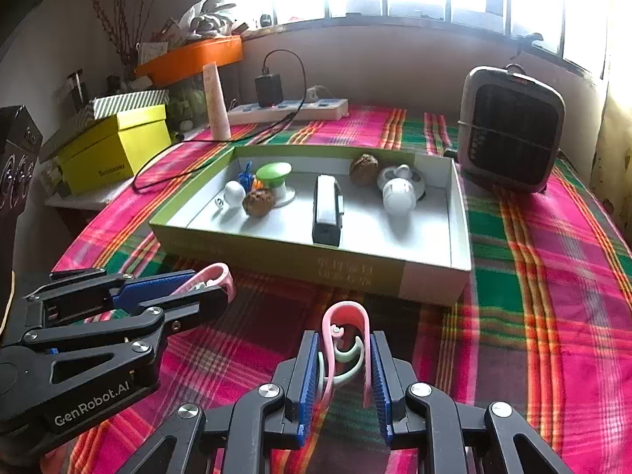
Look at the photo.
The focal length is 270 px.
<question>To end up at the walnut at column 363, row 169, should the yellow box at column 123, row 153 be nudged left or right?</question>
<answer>right</answer>
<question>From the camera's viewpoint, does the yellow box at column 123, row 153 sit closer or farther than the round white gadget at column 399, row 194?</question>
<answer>farther</answer>
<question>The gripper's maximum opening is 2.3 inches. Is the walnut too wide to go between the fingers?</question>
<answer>no</answer>
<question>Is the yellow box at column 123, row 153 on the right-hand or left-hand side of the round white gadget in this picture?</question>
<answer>left</answer>
